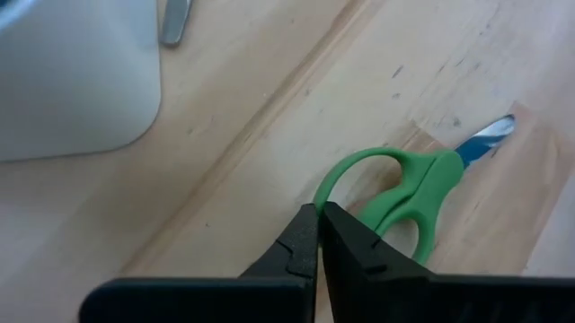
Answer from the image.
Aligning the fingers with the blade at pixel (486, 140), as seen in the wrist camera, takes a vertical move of 1.8 centimetres up.
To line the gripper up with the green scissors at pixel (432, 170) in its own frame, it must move 1.0 centimetres up.
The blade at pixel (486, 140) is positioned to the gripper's right.
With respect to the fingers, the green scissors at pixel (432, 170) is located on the right.
